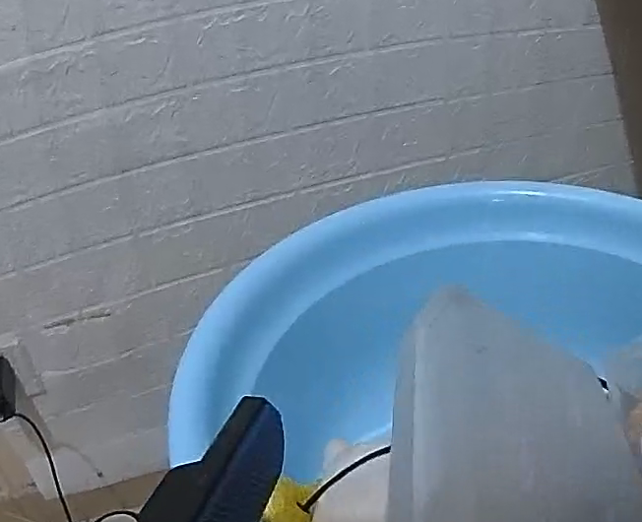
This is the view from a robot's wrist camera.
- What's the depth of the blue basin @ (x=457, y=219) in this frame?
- 0.296 m
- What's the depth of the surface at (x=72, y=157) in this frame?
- 0.595 m
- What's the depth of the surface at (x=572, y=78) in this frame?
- 0.717 m
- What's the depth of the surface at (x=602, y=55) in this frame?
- 0.711 m
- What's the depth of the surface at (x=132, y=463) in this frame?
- 0.830 m
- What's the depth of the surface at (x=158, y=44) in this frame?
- 0.564 m
